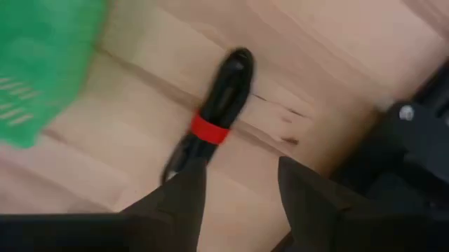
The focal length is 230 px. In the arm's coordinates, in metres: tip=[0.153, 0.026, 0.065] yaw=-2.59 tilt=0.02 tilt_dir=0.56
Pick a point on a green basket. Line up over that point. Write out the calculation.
Green basket: pixel (49, 27)
Where the gripper would land: (239, 119)
Offset right in the picture ≈ -0.133 m
Offset up in the picture ≈ 0.065 m
Picture right, in the arm's axes = (cos(yaw), sin(yaw)) = (cos(-2.59), sin(-2.59)) = (-0.852, -0.524)
Picture up, in the arm's axes = (-sin(yaw), cos(yaw)) = (0.524, -0.852)
Move = offset right * picture right + offset up * picture up = -0.133 * (-0.852, -0.524) + 0.065 * (0.524, -0.852) = (0.147, 0.014) m
New position = tip + move = (0.153, 0.026) + (0.147, 0.014) = (0.300, 0.040) m
Distance to move = sqrt(0.147^2 + 0.014^2) = 0.148 m
Lined up before the move (within 0.02 m)? 0.148 >= 0.02, so no
